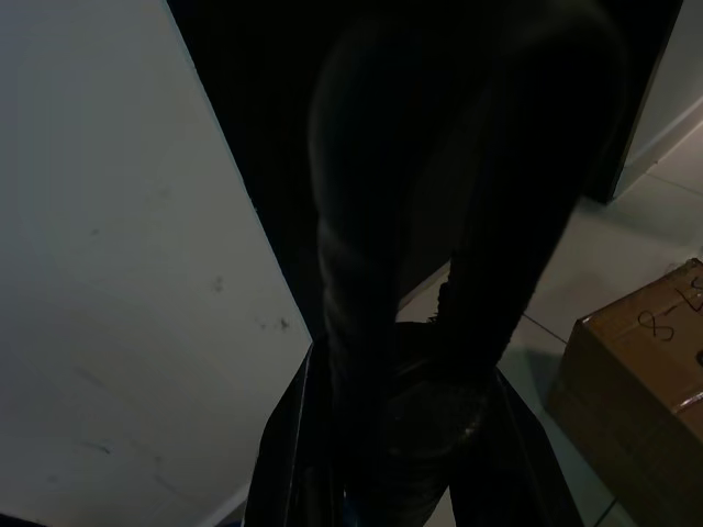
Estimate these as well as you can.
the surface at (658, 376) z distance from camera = 54.3 cm
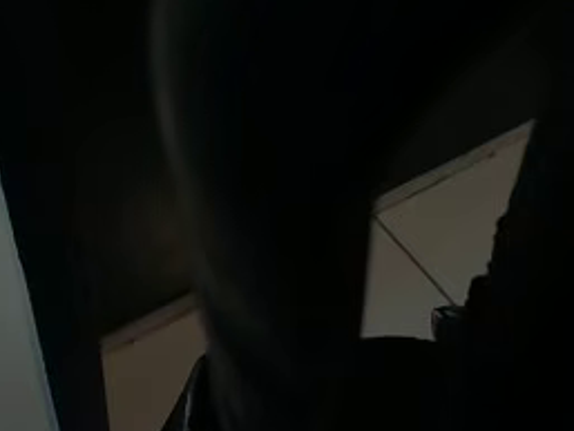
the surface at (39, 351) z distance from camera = 51.8 cm
